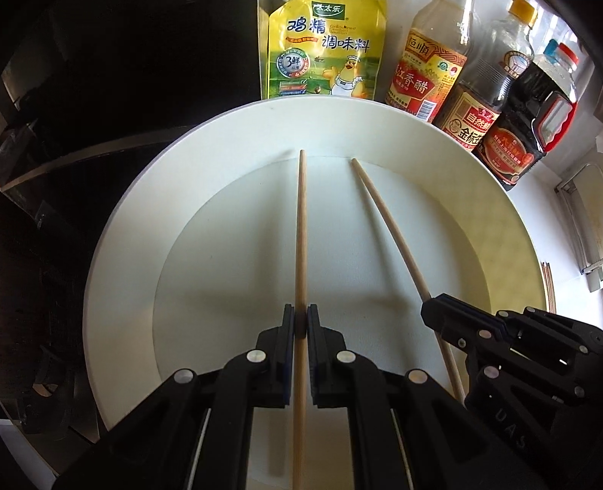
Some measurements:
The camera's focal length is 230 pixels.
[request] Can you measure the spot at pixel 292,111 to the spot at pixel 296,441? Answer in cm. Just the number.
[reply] 22
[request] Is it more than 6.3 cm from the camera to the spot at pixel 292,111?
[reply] Yep.
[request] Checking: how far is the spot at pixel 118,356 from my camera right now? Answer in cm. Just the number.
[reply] 9
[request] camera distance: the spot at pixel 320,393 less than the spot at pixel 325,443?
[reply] Yep.
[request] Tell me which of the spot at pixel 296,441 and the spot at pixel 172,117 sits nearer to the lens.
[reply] spot at pixel 296,441
